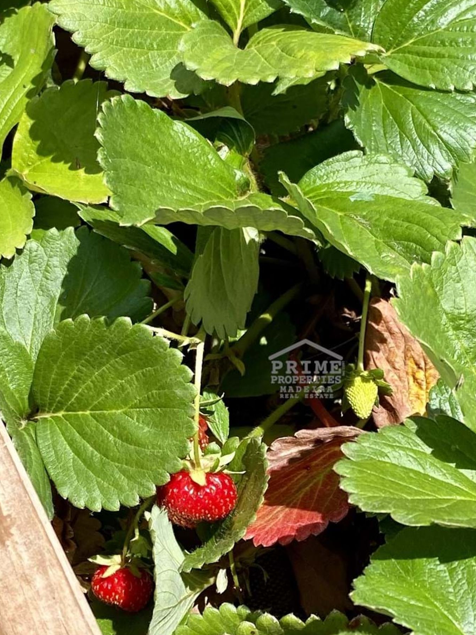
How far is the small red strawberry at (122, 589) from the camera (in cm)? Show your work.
Edges: (90, 589), (153, 589)
Actual size: about 2.2 cm
Size in pixels = 153 - 90 = 63 px
Focal length: about 940 px
Depth = focal length * actual size / size in pixels = 940 * 2.2 / 63 = 32.8 cm
